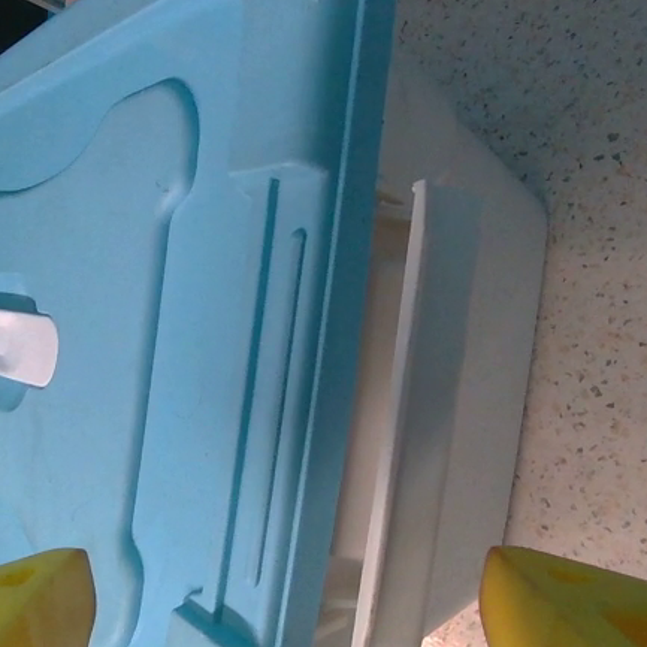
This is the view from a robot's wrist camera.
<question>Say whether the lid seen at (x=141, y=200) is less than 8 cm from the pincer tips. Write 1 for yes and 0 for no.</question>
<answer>0</answer>
